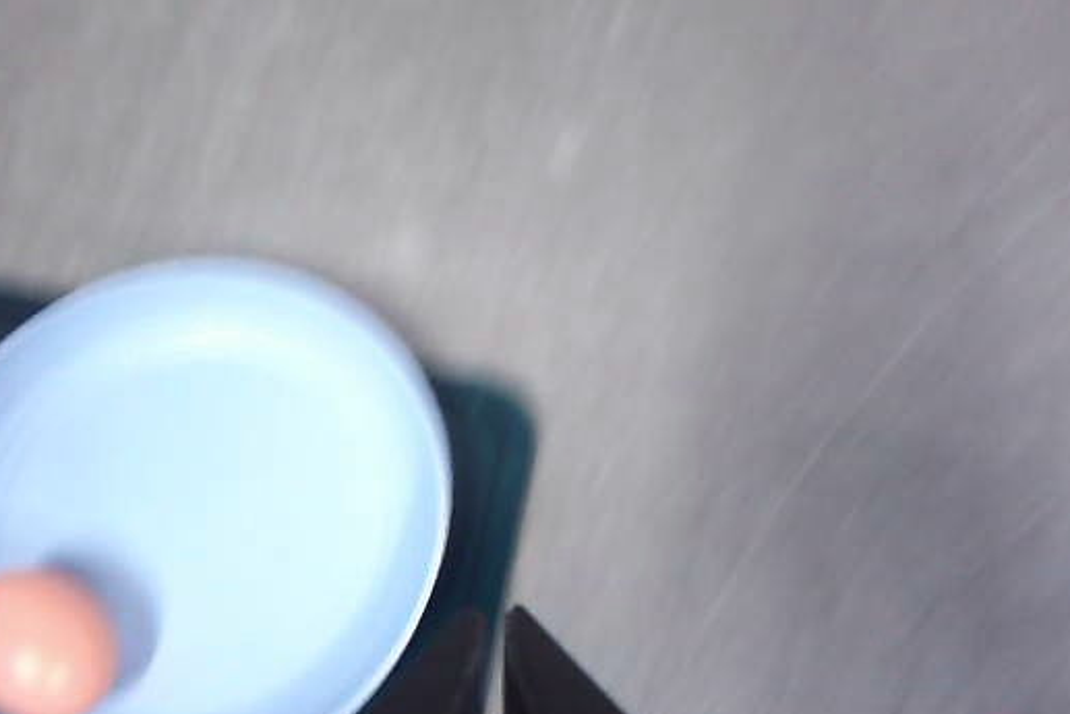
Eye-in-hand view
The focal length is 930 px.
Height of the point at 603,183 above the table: 0.0 inches.
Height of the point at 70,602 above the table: 1.2 inches.
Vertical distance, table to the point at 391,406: 1.2 inches.
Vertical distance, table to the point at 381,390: 1.1 inches.
